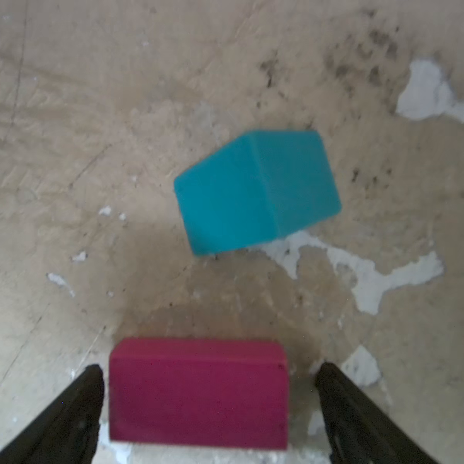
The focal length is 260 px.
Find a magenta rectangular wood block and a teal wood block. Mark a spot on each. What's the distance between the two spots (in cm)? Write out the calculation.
Magenta rectangular wood block: at (198, 393), depth ≈ 8.6 cm
Teal wood block: at (256, 188), depth ≈ 7.3 cm
Gap across the image ≈ 6.3 cm
Depth gap = 8.6 - 7.3 = 1.3 cm
Distance = √(gap across the image² + depth gap²) = √(6.3² + 1.3²) = 6.4 cm
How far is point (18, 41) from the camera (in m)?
0.11
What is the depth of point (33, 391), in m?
0.11
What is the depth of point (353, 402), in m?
0.07
